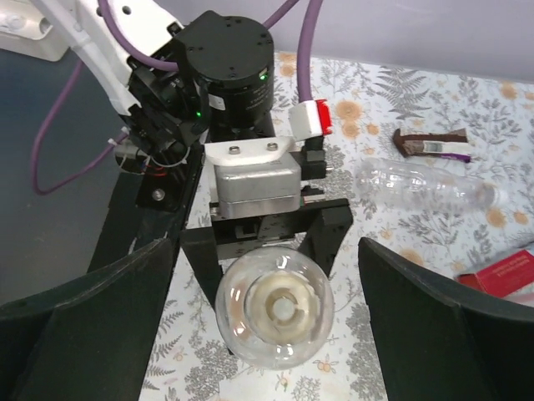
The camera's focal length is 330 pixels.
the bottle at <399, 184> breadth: 6.5 centimeters.
